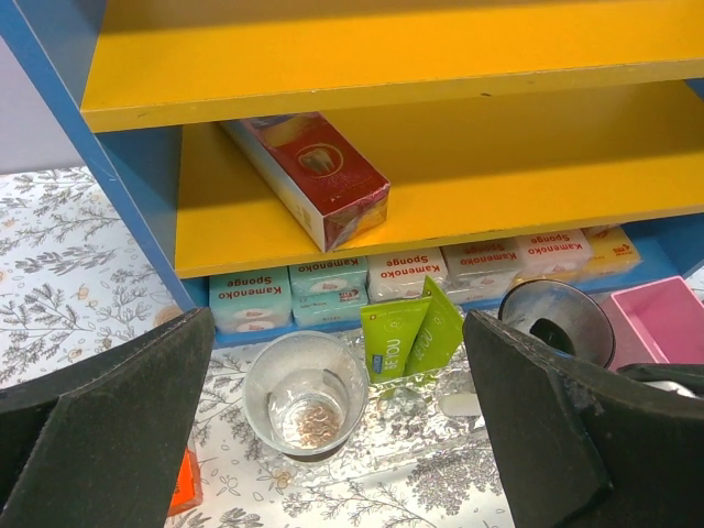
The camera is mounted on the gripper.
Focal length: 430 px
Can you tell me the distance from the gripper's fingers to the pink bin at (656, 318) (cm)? 40.6 centimetres away.
